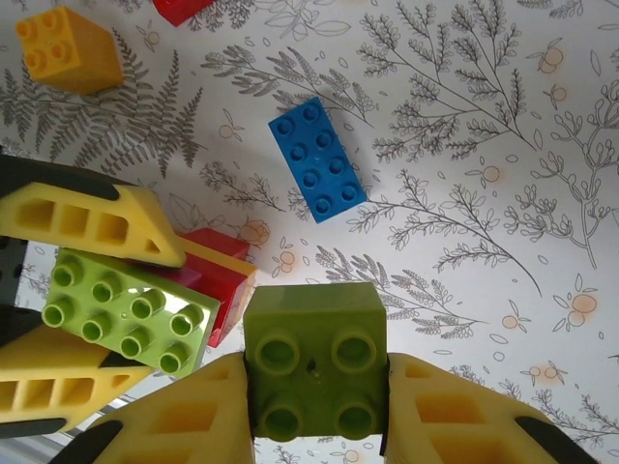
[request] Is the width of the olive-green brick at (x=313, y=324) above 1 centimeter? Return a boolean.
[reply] True
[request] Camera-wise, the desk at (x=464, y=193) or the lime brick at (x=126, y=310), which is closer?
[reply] The lime brick.
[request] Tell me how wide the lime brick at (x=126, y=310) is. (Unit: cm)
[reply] 3.2 centimeters.
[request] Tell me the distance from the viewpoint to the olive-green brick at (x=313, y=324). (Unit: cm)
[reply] 8.1 centimeters.
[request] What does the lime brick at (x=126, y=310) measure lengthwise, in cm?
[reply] 6.1 centimeters.
